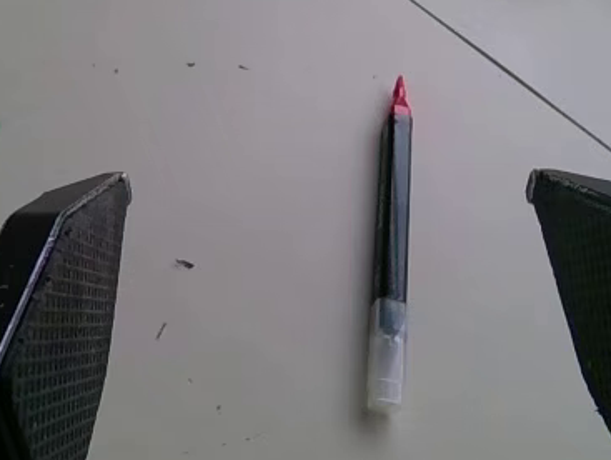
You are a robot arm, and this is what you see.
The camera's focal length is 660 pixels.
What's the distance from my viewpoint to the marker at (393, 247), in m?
~0.222 m

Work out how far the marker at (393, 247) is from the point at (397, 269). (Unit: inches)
~0.3 in

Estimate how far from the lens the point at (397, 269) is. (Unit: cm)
~21.8 cm

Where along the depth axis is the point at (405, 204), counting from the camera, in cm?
~23.4 cm

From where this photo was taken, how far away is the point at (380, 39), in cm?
~29.3 cm

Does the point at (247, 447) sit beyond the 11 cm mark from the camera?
Yes

